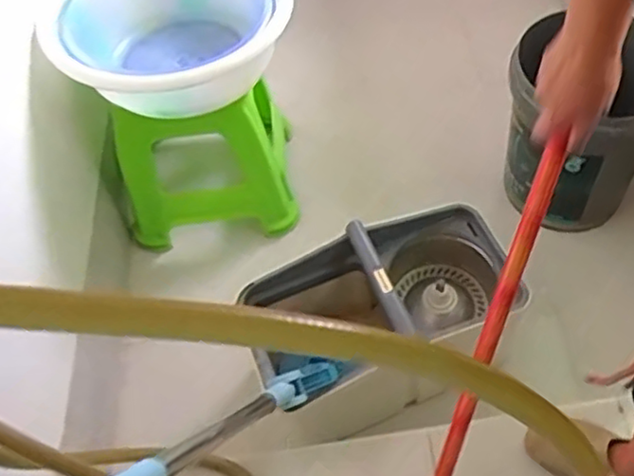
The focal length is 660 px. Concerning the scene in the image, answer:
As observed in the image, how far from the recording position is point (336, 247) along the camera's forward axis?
42.94 inches

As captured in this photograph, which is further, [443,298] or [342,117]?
[342,117]

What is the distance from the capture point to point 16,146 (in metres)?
1.641

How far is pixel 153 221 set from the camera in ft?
4.246

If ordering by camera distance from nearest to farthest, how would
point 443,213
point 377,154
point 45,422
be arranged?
point 45,422
point 443,213
point 377,154

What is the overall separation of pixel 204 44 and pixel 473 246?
61.4 centimetres

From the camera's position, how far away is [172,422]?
124.1cm

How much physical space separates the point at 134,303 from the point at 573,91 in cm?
43.5

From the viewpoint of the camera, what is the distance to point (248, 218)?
4.448 ft

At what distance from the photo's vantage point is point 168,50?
123.5 cm

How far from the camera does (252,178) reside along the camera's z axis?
1314 mm

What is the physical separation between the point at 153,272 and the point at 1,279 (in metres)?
0.304

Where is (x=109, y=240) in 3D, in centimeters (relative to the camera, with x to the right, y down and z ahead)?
(-38.4, 0.1, 132.9)

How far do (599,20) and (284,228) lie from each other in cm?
95.3

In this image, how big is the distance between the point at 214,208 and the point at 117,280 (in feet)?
0.735

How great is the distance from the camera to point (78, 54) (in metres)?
1.164

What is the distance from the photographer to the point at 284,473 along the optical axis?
96.0cm

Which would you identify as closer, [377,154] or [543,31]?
[543,31]

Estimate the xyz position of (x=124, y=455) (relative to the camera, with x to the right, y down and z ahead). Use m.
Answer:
(-0.248, 0.286, 0.945)

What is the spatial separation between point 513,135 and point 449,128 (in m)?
0.326

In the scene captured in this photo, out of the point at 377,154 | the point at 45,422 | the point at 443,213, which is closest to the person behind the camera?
the point at 45,422

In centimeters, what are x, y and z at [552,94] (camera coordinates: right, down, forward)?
(21.5, -13.1, 57.4)
